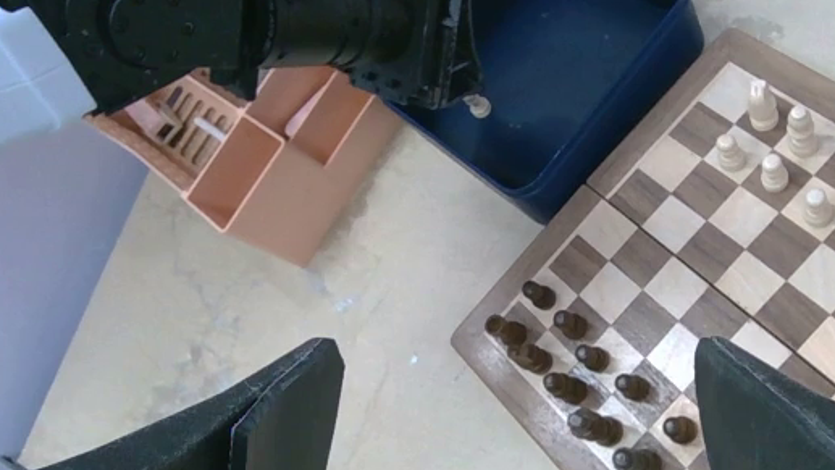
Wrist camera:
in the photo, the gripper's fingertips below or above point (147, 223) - Below.
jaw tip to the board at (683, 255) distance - 30.3 centimetres.
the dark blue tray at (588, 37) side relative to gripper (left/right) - Right.
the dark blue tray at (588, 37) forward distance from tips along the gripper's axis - 40.5 centimetres.
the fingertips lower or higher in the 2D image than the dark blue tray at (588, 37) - Lower.
